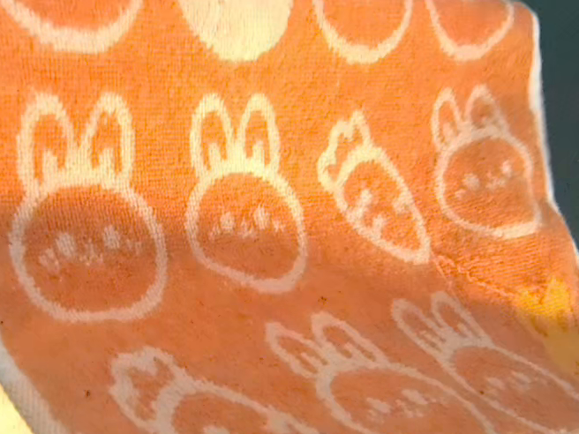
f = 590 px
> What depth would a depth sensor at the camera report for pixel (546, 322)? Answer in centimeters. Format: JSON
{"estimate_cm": 24.2}
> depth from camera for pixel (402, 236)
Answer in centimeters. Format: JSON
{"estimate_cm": 24.7}
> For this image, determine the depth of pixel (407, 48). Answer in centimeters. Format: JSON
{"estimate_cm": 24.9}
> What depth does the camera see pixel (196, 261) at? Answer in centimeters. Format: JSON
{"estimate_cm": 18.3}
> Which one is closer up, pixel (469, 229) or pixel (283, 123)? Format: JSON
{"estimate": "pixel (283, 123)"}
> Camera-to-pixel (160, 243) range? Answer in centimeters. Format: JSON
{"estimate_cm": 17.7}
